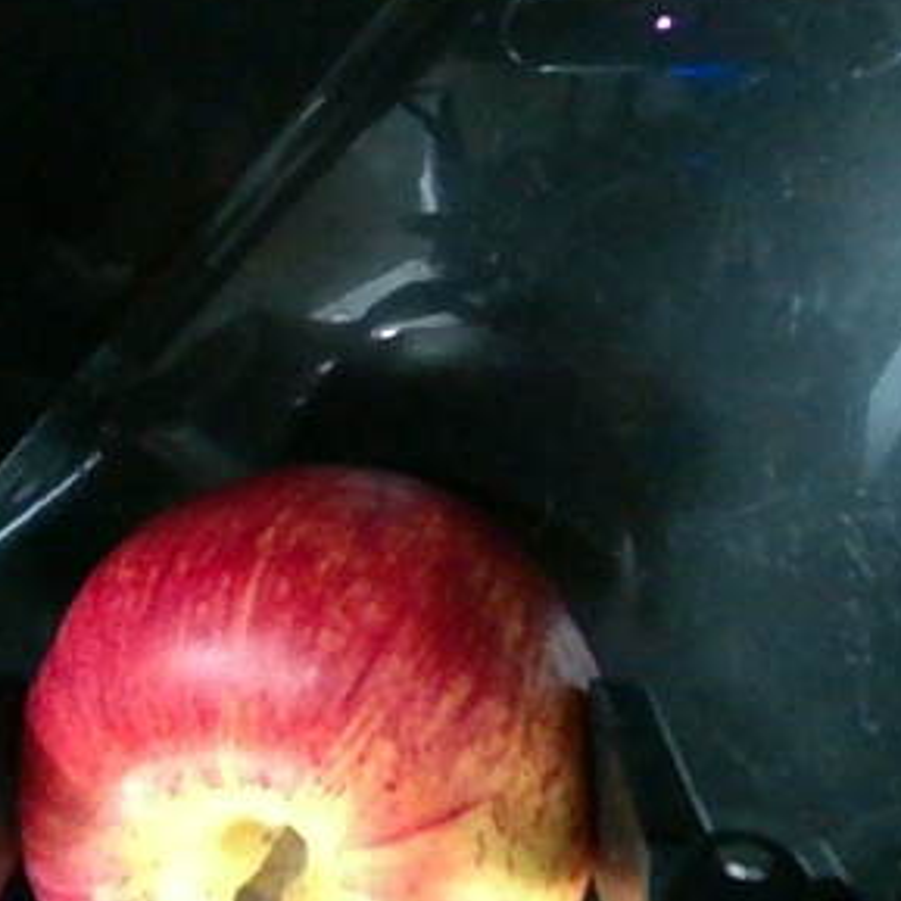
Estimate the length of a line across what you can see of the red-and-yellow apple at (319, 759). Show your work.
True size ≈ 6.5 cm
Edge pixels: (23, 759), (587, 759)
Size in the image = 587 − 23 = 564 px
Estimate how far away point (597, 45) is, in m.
0.166
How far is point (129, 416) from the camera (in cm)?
19.7
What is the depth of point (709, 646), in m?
0.181
